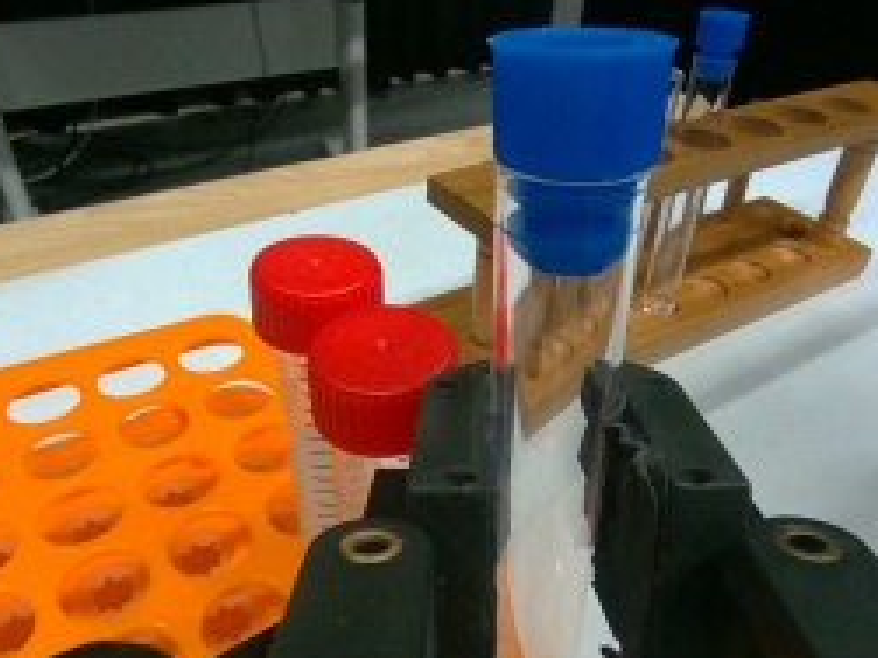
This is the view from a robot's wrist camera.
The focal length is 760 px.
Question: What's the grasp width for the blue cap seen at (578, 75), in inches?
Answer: 0.5in

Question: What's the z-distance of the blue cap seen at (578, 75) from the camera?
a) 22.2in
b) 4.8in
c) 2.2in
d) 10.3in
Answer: c

